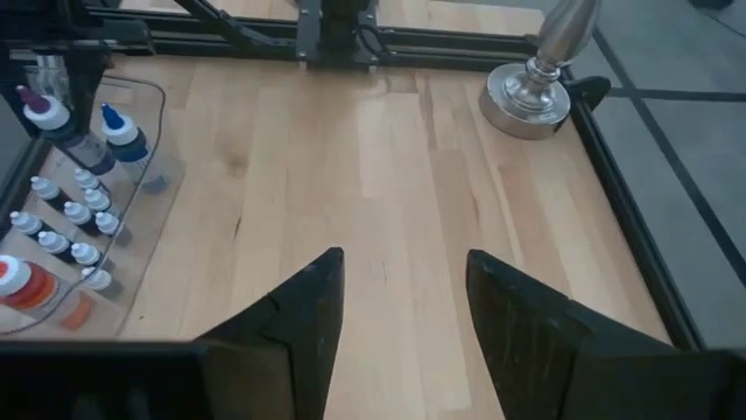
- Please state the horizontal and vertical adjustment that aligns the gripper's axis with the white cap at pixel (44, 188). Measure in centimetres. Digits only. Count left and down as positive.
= [+34.8, +6.1]
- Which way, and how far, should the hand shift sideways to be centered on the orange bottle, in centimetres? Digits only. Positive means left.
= +28.0
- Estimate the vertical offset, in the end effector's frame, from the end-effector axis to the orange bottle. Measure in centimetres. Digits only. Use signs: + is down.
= +10.9
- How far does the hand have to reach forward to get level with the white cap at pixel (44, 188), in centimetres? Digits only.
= 27.2
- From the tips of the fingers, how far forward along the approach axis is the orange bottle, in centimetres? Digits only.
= 15.9
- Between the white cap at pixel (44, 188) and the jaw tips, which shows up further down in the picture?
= the jaw tips
